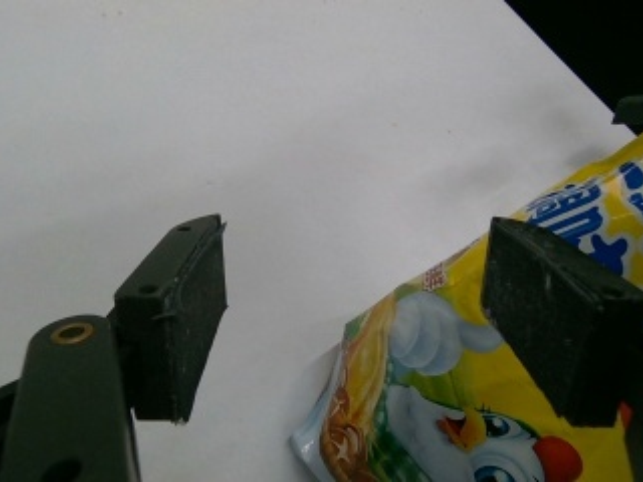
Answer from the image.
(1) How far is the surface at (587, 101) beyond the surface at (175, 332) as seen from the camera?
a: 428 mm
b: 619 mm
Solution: a
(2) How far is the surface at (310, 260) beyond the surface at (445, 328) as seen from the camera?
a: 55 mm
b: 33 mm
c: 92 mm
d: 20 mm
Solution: c
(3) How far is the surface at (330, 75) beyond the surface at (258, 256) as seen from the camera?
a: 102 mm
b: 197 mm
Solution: a
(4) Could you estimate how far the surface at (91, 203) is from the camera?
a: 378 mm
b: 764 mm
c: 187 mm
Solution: c
